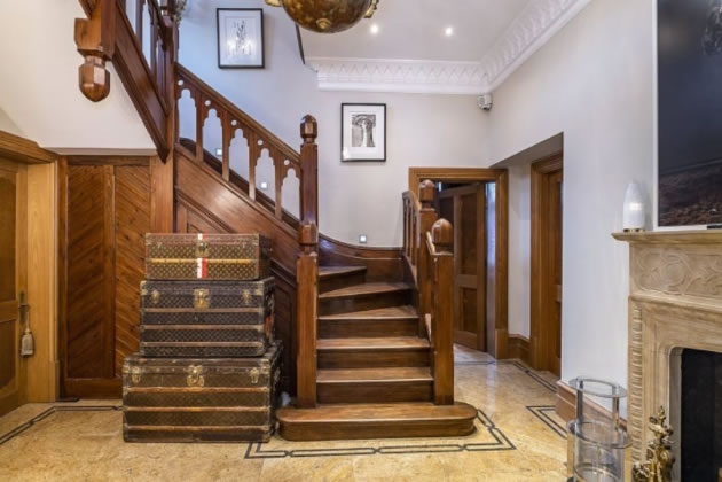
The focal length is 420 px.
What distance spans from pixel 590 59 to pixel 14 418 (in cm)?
484

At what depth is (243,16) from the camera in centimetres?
449

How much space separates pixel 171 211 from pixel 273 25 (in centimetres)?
242

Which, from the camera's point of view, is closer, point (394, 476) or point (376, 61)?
point (394, 476)

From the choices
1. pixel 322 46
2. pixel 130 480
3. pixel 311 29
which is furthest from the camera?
pixel 322 46

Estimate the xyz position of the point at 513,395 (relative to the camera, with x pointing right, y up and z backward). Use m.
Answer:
(1.30, -1.31, -3.58)

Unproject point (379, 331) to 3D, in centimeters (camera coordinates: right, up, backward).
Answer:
(15, -73, -343)

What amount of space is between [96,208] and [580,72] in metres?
3.85

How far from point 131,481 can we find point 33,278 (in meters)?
2.06

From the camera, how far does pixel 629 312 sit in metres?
2.30

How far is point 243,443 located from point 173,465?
0.43 metres

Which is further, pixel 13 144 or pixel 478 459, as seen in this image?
pixel 13 144

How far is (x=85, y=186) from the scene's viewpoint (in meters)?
3.48

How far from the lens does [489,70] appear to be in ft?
14.4

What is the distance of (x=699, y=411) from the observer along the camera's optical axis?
2113 mm

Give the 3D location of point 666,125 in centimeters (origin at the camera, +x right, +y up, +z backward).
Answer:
(155, 58, -213)

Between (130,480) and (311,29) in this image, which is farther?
(130,480)

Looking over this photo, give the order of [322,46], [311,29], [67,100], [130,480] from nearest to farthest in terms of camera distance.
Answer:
[311,29]
[130,480]
[67,100]
[322,46]

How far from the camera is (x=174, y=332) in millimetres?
2809

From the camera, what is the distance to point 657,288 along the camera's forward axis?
2143 millimetres

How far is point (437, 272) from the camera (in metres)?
2.94

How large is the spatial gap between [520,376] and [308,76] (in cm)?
372

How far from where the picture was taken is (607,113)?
263 cm
